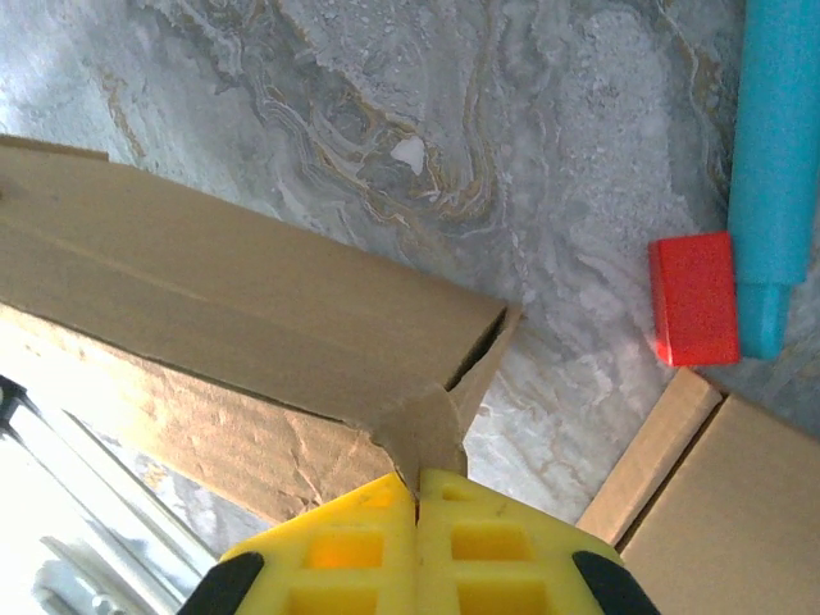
Between saying the red block at [693, 274] is on the photo's right and saying it is on the photo's left, which is accurate, the first or the second?
(A) the first
(B) the second
Answer: (A) the first
A hand reaching in from which edge of the photo is more likely to knock the red block at [693, 274], right or left?
(A) left
(B) right
Answer: (B) right
Would it be wrong to say the gripper is to the right of the blue tube in the wrist camera image?
(A) yes
(B) no
Answer: (A) yes
Suppose the blue tube gets nudged to the left in the picture; would it end up more centred?
(A) no
(B) yes
Answer: (B) yes
